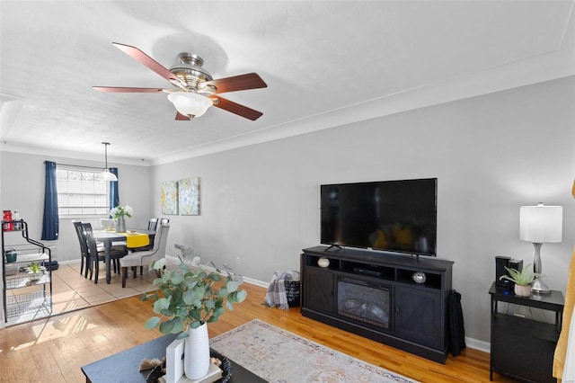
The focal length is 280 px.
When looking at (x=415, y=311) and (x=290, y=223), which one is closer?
(x=415, y=311)

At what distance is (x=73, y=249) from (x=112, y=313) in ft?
12.3

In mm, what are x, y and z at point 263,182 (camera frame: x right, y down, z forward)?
(-392, -155, 4531)

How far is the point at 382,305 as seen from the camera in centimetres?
276

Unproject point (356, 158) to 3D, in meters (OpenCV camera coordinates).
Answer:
(0.86, -0.41, 3.46)

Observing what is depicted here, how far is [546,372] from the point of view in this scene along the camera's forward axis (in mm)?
1949

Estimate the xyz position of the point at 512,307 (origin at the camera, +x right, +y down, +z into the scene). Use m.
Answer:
(2.01, 1.03, 2.46)

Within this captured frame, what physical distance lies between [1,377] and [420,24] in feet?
13.5

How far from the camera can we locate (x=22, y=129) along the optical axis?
4359 mm

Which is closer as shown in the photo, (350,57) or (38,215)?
(350,57)

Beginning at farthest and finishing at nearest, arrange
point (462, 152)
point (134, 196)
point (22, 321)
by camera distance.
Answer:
1. point (134, 196)
2. point (22, 321)
3. point (462, 152)

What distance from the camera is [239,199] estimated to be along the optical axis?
4945 millimetres

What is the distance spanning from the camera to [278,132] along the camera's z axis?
4.31m

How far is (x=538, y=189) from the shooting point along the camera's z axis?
234 centimetres

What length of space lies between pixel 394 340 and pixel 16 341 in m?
3.79

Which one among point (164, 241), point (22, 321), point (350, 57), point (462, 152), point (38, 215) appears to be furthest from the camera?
point (38, 215)

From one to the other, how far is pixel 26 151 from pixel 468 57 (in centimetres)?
751

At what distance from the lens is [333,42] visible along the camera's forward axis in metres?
2.03

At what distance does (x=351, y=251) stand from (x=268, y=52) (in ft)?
7.55

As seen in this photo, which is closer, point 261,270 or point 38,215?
point 261,270

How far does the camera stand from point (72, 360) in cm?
246

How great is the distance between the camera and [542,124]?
2.35m

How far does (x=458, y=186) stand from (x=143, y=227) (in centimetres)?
727
